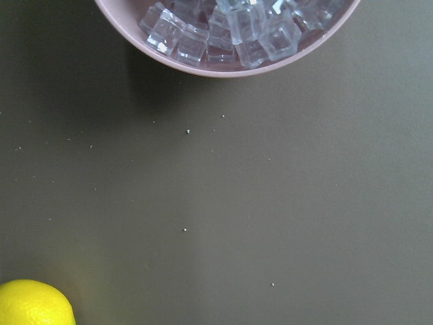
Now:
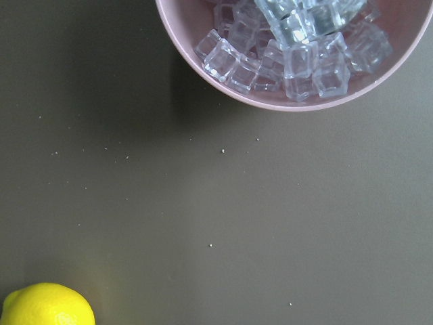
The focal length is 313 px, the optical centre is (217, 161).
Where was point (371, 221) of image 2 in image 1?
[350, 192]
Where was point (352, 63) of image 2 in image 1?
[304, 22]
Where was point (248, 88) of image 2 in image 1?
[198, 59]
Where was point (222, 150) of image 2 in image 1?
[188, 131]
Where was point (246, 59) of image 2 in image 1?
[195, 29]
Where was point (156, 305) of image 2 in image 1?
[136, 294]
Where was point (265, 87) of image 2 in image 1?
[221, 59]
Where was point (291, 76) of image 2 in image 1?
[241, 41]
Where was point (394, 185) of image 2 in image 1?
[371, 152]
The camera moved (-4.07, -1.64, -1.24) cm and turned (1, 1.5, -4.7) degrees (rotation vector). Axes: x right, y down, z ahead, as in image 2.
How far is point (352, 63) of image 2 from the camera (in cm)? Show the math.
Match in image 1: (304, 22)
Lens distortion: small
Without the rotation = (304, 22) rotated by (-1, -1.5, 4.7) degrees = (305, 37)
Disparity in x = 305 - 352 = -47 px
Pixels from centre = 305 - 217 = 88 px
Depth = (focal length × move right - pixels from centre × move ahead) / disparity = (313 × (-4.07) - 88 × (-1.24)) / (-47) = (-1273.91 - (-109.12)) / (-47) = -1164.79 / (-47) = 24.8 cm
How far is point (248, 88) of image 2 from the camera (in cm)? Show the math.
Match in image 1: (198, 59)
Lens distortion: small
Without the rotation = (198, 59) rotated by (-1, -1.5, 4.7) degrees = (198, 63)
Disparity in x = 198 - 248 = -50 px
Pixels from centre = 198 - 217 = -19 px
Depth = (focal length × move right - pixels from centre × move ahead) / disparity = (313 × (-4.07) - (-19) × (-1.24)) / (-50) = (-1273.91 - 23.56) / (-50) = -1297.47 / (-50) = 25.9 cm
